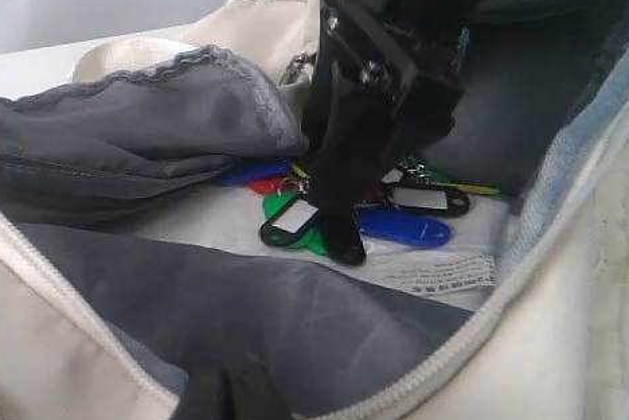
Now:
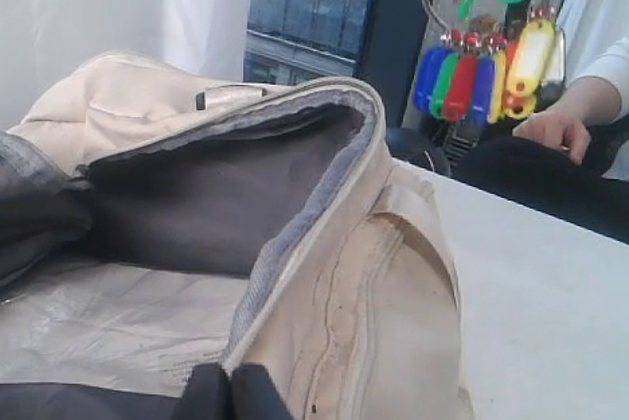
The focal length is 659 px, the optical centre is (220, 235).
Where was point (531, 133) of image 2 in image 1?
out of view
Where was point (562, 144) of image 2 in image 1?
out of view
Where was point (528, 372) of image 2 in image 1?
out of view
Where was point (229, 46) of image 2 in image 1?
out of view
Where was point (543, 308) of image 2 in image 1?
out of view
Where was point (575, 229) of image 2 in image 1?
out of view
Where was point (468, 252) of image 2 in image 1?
out of view
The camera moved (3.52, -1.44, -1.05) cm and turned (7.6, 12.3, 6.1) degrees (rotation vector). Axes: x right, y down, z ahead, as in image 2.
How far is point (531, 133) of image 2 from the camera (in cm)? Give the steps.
Same point in image 1: out of view, so can't triangulate
Depth by eye ≈ 93.8 cm
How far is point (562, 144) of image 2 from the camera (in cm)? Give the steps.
Same point in image 1: out of view, so can't triangulate
Depth by eye ≈ 92.5 cm
